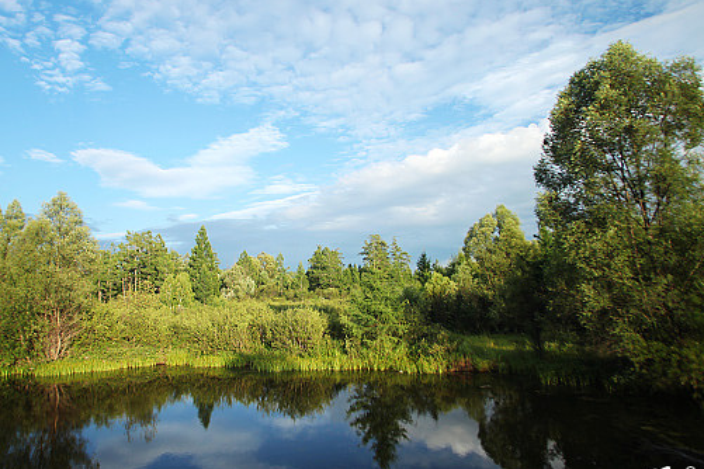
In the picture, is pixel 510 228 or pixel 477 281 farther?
pixel 510 228

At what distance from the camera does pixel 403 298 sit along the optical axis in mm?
24824

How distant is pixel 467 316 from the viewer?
1299 inches

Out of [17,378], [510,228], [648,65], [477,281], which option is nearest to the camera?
[648,65]

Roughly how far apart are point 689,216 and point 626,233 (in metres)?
1.80

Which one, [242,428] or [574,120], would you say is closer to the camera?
[242,428]

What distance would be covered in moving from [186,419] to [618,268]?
16255 mm

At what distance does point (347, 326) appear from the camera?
79.4 feet

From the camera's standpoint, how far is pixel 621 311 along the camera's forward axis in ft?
48.8

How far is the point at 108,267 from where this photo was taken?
48518mm

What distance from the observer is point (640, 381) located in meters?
15.7

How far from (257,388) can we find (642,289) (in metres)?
15.8

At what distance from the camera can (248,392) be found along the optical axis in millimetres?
18551

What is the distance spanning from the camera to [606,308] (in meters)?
15.5

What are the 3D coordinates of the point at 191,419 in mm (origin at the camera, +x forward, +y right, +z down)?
(14746, -6036, 6914)

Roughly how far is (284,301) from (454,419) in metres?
44.0

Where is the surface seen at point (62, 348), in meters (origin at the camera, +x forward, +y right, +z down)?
(22.51, -17.13, 6.80)

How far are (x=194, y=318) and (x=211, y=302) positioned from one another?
21.5 m

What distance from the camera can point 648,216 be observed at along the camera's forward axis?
16050 mm

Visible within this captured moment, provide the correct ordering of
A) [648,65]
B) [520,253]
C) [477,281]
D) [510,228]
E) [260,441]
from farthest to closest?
1. [510,228]
2. [477,281]
3. [520,253]
4. [648,65]
5. [260,441]

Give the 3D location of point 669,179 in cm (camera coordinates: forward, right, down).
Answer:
(1520, 1074, -189)

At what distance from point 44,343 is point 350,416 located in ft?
61.6

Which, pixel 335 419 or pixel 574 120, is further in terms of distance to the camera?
pixel 574 120
